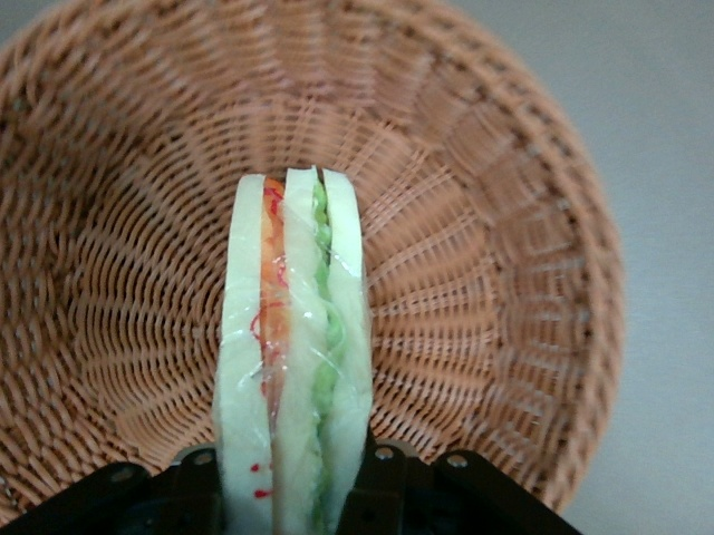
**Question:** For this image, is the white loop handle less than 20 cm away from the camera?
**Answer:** This image doesn't seem to have a white loop handle in it.

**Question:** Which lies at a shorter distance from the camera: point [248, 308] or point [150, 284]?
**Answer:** point [248, 308]

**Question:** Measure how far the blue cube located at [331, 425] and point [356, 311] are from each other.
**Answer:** I can't answer that: there isn't a blue cube in the photo.

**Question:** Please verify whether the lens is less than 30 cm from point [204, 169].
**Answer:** yes

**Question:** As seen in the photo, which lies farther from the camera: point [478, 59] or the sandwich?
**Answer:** point [478, 59]

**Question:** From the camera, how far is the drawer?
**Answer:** No drawer in view, so I can't say.

